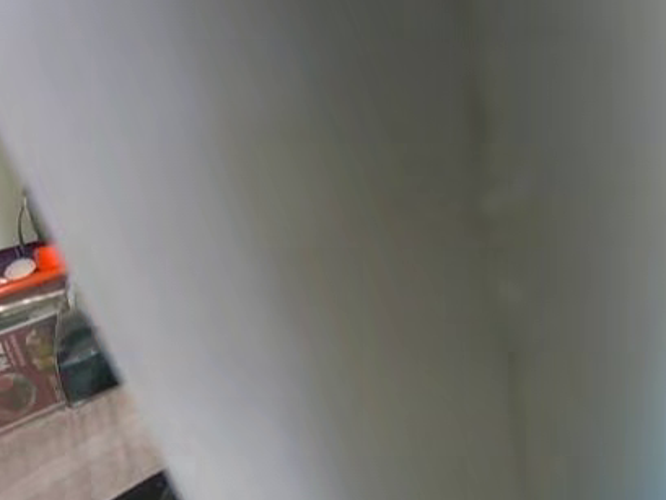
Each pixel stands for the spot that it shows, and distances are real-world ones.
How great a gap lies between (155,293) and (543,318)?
0.04 m

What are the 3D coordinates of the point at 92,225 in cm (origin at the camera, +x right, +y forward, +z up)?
(-2.2, 6.3, 0.2)

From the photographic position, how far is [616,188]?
5.3 centimetres

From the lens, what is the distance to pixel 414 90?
5.1 cm

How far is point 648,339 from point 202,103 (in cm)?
4.4

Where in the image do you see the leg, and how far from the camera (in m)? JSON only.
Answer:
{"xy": [373, 223], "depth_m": 0.054}

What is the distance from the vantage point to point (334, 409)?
0.06 meters

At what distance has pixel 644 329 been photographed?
0.06 meters

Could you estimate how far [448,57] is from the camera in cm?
5.0

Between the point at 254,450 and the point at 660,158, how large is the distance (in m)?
0.04

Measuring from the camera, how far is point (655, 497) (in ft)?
0.20

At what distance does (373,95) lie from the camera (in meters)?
0.05

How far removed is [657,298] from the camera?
0.06m

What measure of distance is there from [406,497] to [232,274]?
0.03 m

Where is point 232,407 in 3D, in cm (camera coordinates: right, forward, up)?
(-0.9, 6.3, -1.4)
